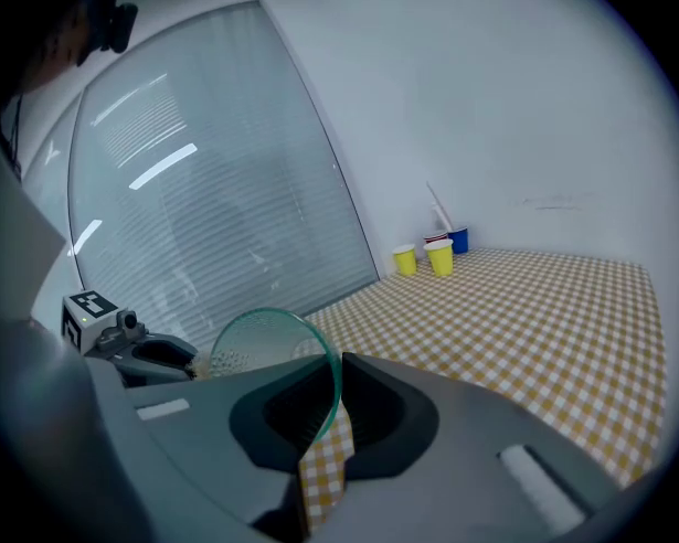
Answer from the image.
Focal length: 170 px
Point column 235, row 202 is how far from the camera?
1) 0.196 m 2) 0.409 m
2) 0.409 m
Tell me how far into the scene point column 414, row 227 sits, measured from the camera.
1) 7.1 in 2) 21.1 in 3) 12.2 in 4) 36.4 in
2) 21.1 in
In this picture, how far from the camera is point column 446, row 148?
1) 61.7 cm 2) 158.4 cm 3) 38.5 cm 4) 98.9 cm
3) 38.5 cm
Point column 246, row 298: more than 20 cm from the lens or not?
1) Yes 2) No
1) Yes
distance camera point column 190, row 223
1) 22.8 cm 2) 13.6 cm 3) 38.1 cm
3) 38.1 cm
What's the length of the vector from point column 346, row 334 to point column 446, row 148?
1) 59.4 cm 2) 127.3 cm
1) 59.4 cm
